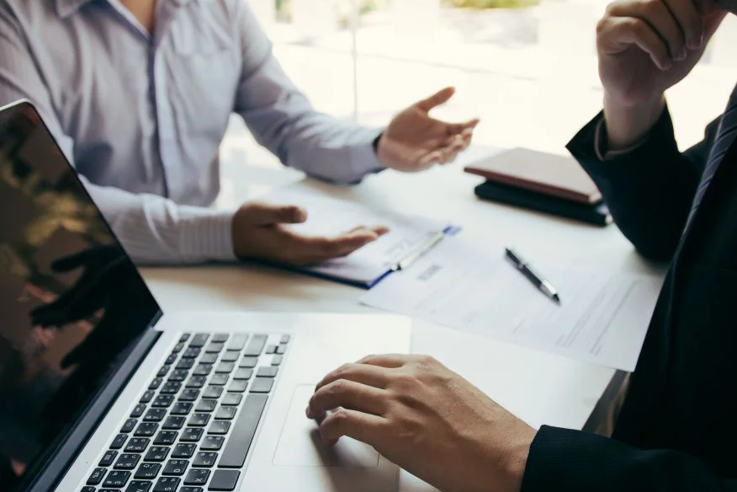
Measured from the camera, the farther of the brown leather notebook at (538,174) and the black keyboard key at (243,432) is the brown leather notebook.
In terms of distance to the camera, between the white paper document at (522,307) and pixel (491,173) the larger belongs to pixel (491,173).
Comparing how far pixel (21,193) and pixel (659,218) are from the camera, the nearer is pixel (21,193).
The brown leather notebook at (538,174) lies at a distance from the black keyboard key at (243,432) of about 0.628 meters.
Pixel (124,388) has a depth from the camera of 0.896 meters.
